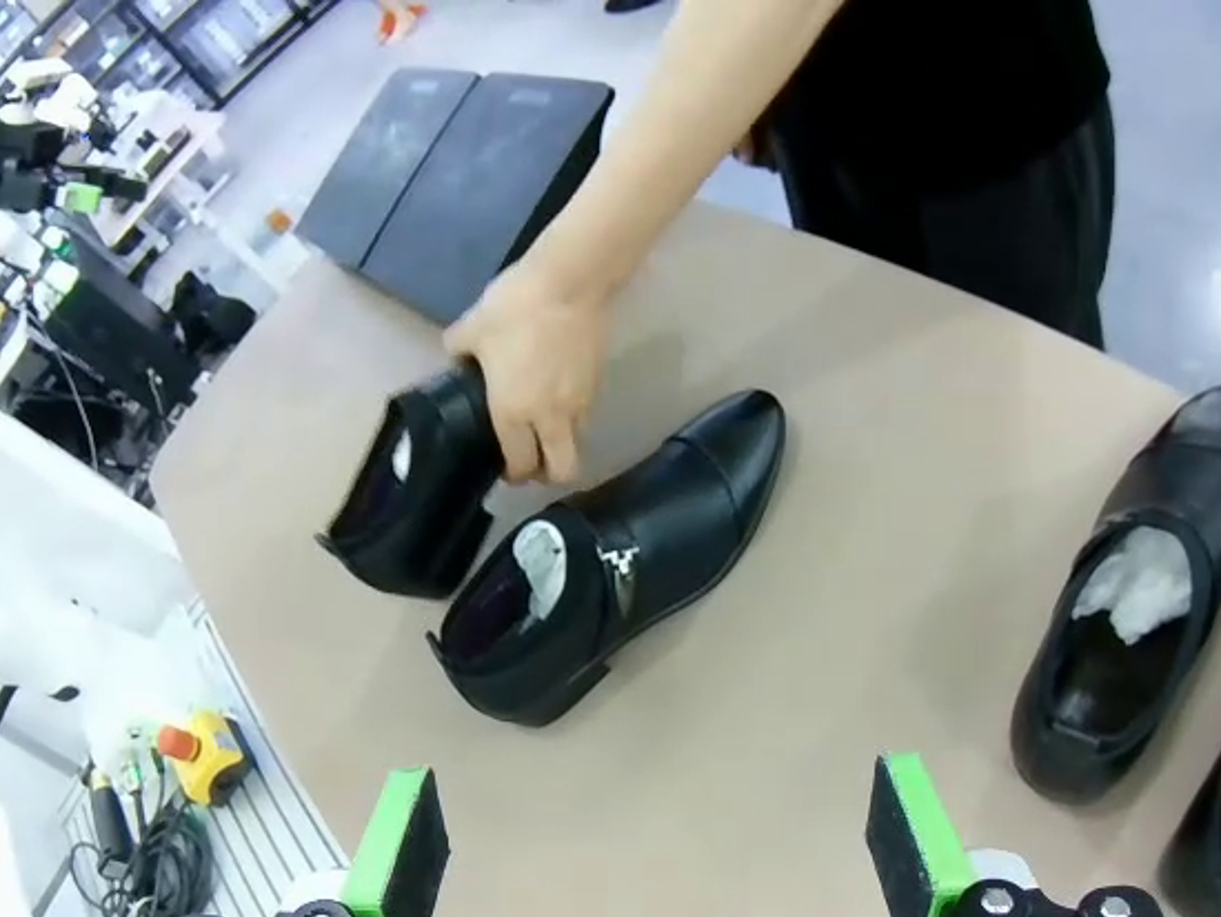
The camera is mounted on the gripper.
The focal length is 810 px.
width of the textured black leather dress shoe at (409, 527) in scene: 7.6 centimeters
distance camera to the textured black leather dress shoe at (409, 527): 46.9 centimeters
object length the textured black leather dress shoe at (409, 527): 14.3 centimeters
